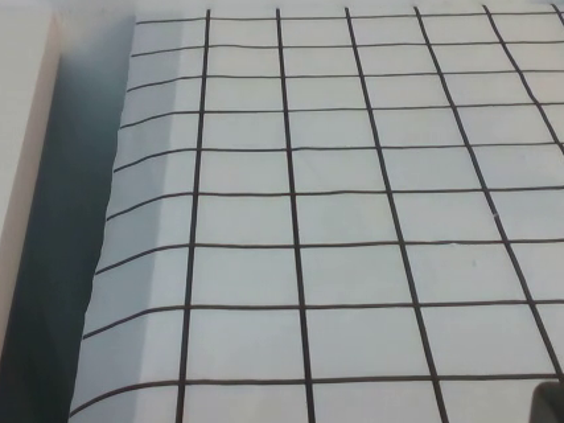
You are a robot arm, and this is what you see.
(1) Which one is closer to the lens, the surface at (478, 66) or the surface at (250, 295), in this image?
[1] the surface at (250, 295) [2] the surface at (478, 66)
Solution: [1] the surface at (250, 295)
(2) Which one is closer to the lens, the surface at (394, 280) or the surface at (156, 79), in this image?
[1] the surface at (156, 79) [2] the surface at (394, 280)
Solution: [2] the surface at (394, 280)
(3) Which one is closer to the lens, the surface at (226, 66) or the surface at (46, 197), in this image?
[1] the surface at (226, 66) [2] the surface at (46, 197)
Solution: [1] the surface at (226, 66)
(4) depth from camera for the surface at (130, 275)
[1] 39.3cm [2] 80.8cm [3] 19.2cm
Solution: [1] 39.3cm
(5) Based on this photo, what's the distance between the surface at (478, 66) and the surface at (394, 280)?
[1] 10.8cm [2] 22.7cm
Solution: [2] 22.7cm
